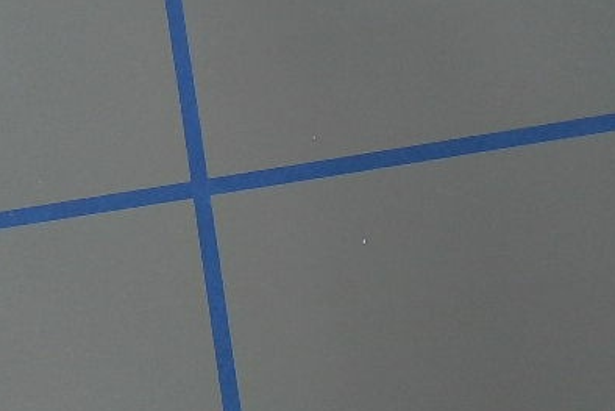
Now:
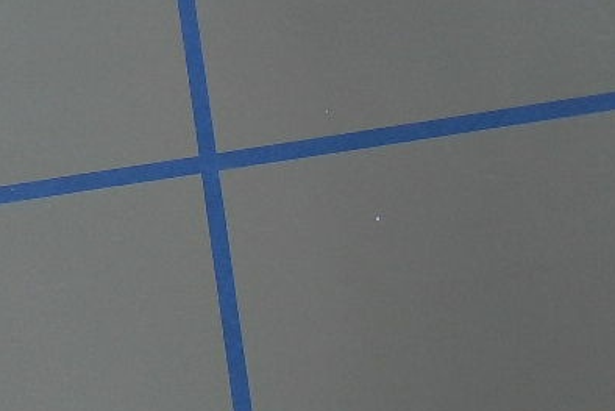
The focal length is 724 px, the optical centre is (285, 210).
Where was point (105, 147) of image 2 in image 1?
[100, 173]
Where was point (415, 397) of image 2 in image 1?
out of view
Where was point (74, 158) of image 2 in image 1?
[70, 184]
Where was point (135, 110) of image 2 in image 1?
[128, 137]
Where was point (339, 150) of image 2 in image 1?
[326, 175]
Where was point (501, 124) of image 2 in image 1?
[483, 149]
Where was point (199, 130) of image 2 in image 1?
[190, 156]
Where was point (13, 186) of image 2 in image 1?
[12, 212]
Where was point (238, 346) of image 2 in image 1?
[229, 365]
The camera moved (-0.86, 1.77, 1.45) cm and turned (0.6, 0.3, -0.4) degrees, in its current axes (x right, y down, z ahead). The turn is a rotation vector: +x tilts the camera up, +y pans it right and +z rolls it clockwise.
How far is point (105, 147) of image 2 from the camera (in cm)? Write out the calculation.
Same point in image 1: (100, 173)
Lens distortion: small
Without the rotation = (100, 173) rotated by (-0.6, -0.3, 0.4) degrees = (96, 179)
Parallax in y = 179 − 147 = 32 px
Pixels from centre = 179 − 210 = -31 px
Depth = (focal length × move down − pixels from centre × move ahead) ÷ parallax = (724 × 1.77 − (-31) × 1.45) ÷ 32 = (1281.48 − (-44.95)) ÷ 32 = 1326.43 ÷ 32 = 41.5 cm
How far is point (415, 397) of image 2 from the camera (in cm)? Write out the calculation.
Same point in image 1: out of view, so can't triangulate
Depth by eye ≈ 39.5 cm
